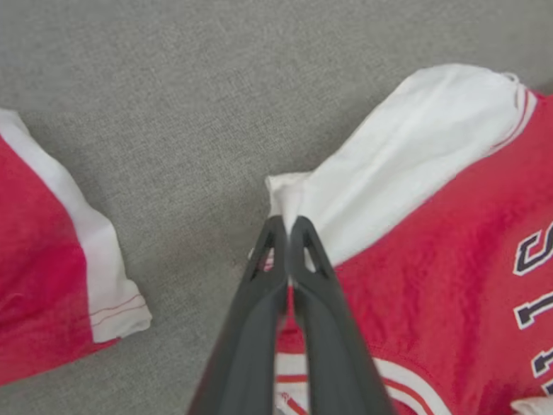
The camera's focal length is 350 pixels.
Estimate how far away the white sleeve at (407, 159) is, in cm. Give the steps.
Real size ≈ 4.4 cm
Edges: (372, 111), (434, 194)
Apparent size = √((434 - 372)² + (194 - 111)²) = 104 px
Depth = focal length × real size / apparent size = 350 × 4.4 / 104 = 14.8 cm
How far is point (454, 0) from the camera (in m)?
0.219
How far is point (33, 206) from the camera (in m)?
0.140
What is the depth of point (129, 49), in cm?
19.1
